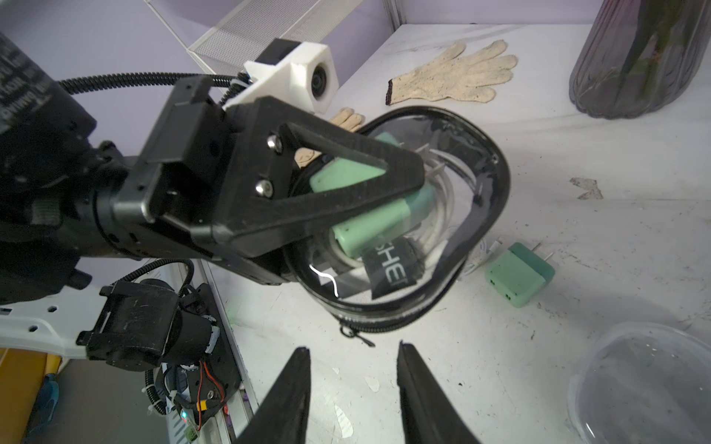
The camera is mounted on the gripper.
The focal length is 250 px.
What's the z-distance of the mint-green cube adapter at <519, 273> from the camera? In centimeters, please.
Close to 23.8 cm.
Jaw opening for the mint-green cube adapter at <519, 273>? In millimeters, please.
Close to 49 mm.
